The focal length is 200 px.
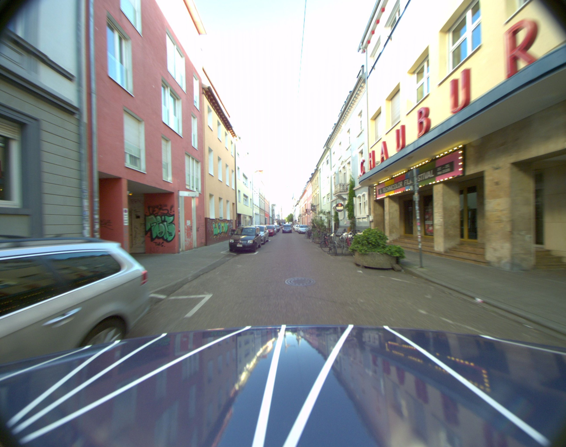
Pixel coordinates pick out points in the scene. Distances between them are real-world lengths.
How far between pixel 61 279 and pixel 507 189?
909cm

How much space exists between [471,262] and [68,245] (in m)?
12.0

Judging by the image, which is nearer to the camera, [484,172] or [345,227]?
[484,172]

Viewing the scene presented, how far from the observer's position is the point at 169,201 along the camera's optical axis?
1045 cm

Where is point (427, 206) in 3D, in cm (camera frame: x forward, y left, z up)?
(1177, -851, 113)

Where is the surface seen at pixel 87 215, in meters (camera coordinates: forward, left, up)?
(5.69, 5.61, 0.30)

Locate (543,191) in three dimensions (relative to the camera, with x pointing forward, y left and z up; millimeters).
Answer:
(6079, -7940, 1033)

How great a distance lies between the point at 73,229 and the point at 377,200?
14.3m

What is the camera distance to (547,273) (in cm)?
541

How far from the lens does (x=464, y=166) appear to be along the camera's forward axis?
264 inches

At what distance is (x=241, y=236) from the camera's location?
11.9 metres

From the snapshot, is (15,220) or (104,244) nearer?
(15,220)

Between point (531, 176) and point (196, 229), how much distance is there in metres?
14.8

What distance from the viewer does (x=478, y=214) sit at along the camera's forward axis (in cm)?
810

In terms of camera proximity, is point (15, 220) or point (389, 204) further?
point (389, 204)

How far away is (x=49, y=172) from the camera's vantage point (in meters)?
4.79

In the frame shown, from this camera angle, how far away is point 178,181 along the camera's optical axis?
10570mm

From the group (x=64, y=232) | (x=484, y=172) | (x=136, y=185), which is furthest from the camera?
(x=136, y=185)

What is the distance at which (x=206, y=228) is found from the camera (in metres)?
13.7

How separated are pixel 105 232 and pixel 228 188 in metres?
12.8

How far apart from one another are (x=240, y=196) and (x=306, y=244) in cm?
1167

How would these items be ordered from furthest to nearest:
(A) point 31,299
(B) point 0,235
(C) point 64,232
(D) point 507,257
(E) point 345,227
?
(E) point 345,227 > (D) point 507,257 > (C) point 64,232 > (B) point 0,235 > (A) point 31,299

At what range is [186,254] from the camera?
35.2 ft
